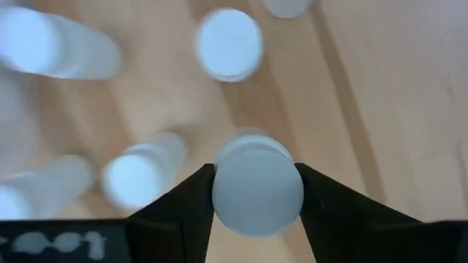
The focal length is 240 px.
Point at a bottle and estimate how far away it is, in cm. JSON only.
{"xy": [53, 47], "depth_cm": 13.4}
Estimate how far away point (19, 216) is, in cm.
15.5
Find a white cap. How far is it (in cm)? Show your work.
Pixel: (229, 41)
Endpoints: (196, 45), (262, 45)
Apparent size = 262 - 196 = 66 px
Physical size ≈ 3.7 cm
Depth = focal length · physical size / apparent size = 240 · 3.7 / 66 = 13.5 cm
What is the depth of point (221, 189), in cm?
8.9
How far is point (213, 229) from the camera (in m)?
0.229
